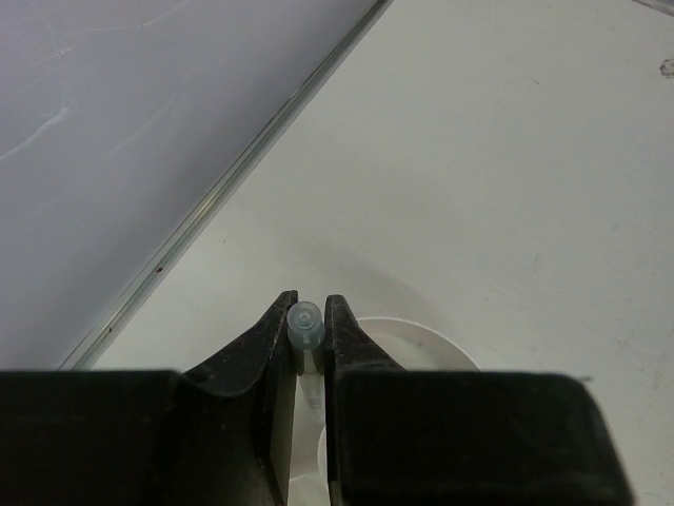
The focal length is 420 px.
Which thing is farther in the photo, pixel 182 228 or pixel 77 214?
pixel 182 228

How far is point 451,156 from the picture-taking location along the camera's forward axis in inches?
14.80

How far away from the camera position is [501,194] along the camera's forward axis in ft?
1.182

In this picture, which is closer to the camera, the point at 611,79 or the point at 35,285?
the point at 35,285

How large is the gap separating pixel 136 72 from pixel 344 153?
0.184 m

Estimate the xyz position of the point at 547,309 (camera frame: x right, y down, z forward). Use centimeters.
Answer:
(17.5, 4.2, 32.9)

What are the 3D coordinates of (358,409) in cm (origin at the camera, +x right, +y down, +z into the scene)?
(0.3, 1.5, 4.0)

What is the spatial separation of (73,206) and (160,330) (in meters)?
0.124

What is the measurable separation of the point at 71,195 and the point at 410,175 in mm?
277

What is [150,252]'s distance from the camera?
413mm

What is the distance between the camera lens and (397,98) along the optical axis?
0.400 meters

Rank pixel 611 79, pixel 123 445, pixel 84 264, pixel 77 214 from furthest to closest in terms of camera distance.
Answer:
pixel 611 79 > pixel 84 264 > pixel 77 214 > pixel 123 445

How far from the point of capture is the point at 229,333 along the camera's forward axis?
0.355m

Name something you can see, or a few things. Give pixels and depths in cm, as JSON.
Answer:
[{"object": "thin grey pen", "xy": [304, 325], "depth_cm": 11.4}]

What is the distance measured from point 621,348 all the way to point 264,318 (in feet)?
1.045

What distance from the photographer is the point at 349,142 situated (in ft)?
1.288

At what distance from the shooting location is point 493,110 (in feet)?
1.259

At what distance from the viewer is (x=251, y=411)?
0.064m
